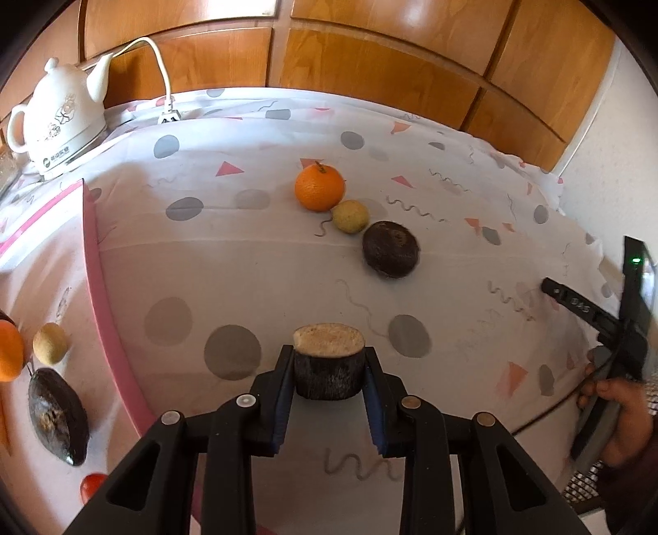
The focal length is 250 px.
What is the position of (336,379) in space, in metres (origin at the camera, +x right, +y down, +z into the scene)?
(0.004, 0.036, 0.093)

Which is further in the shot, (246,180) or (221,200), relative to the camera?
(246,180)

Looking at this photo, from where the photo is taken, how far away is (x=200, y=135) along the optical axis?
0.215 meters

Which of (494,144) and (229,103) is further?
(494,144)

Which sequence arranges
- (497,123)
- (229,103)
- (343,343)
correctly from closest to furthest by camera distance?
(343,343)
(229,103)
(497,123)

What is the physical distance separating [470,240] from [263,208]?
198 millimetres

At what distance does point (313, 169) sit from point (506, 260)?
0.714 ft

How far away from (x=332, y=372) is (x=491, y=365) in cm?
13.0

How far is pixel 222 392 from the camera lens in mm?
108

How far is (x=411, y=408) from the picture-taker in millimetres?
70

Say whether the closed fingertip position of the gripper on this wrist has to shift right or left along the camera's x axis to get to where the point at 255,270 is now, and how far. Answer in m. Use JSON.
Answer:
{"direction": "left", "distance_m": 0.044}

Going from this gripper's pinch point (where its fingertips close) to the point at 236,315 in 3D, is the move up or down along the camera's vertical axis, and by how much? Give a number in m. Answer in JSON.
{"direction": "up", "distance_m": 0.019}

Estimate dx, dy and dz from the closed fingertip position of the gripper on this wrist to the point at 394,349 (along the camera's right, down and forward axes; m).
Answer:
(0.040, 0.002, 0.011)

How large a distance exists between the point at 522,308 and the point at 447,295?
0.100 m

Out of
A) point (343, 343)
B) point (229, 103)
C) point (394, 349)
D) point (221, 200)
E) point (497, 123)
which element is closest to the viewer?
point (343, 343)

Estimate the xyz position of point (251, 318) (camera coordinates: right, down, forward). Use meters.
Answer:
(-0.042, 0.018, 0.133)

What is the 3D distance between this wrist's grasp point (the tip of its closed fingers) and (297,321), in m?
0.024

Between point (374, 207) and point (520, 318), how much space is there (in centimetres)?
17.1

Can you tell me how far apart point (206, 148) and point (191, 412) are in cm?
24.8

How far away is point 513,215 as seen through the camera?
29.2 centimetres

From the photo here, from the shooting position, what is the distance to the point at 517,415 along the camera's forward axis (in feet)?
0.413

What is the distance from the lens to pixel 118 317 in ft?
0.366

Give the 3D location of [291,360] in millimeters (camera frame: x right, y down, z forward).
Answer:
(-15, 30, 100)

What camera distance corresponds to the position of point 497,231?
25.1 centimetres

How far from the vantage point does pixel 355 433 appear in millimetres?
110

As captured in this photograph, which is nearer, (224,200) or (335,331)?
(335,331)

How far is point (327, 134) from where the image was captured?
269 millimetres
